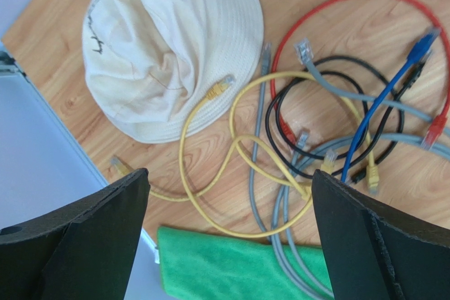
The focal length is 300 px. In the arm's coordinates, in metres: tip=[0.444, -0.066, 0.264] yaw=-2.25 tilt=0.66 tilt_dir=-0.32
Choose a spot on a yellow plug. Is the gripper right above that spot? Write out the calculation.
Yellow plug: at (372, 172)
Spot straight below the gripper: (282, 106)
Gap right in the image ≈ 0.116 m
Gap up in the image ≈ -0.075 m
Image right, in the arm's axes = (cos(yaw), sin(yaw)) = (cos(-2.25), sin(-2.25)) = (-0.628, -0.778)
Image up, in the arm's axes = (-sin(yaw), cos(yaw)) = (0.778, -0.628)
Move = gap right × image right + gap up × image up = 0.116 × (-0.628, -0.778) + (-0.075) × (0.778, -0.628) = (-0.131, -0.043) m
Target = tip + move = (0.444, -0.066) + (-0.131, -0.043) = (0.313, -0.109) m
Distance to move = √((-0.131)² + (-0.043)²) = 0.138 m
Lined up (within 0.02 m)? 0.138 ≥ 0.02, so no
